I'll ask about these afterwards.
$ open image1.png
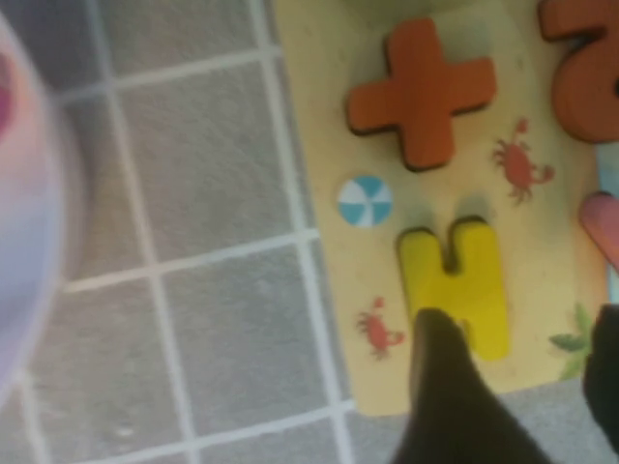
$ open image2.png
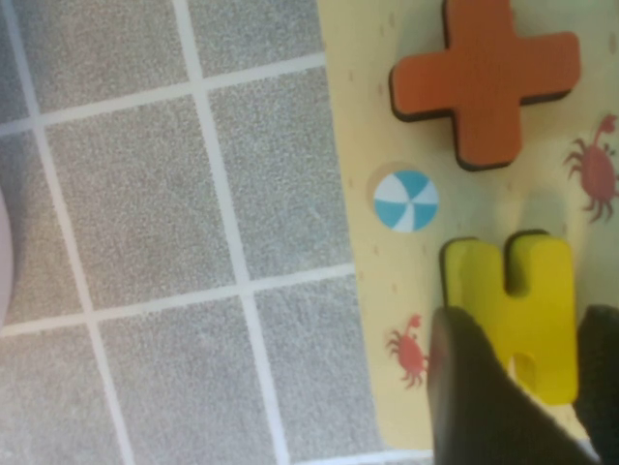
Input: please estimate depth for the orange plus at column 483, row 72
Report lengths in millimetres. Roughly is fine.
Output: 111
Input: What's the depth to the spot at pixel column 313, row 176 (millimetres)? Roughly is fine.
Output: 135
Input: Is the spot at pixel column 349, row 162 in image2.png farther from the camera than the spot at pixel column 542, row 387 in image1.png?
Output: no
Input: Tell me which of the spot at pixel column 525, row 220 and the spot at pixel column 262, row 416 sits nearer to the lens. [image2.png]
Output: spot at pixel column 525, row 220
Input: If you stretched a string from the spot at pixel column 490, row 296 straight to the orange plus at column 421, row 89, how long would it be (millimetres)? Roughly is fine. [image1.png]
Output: 53
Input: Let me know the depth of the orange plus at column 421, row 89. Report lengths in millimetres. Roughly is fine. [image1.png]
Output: 138
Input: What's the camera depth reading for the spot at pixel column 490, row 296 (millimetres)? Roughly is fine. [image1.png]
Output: 145
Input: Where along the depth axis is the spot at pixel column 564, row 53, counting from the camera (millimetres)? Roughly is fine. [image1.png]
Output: 145
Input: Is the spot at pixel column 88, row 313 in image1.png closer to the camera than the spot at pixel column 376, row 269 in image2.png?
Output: no
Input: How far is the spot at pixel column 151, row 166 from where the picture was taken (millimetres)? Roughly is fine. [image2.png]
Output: 138
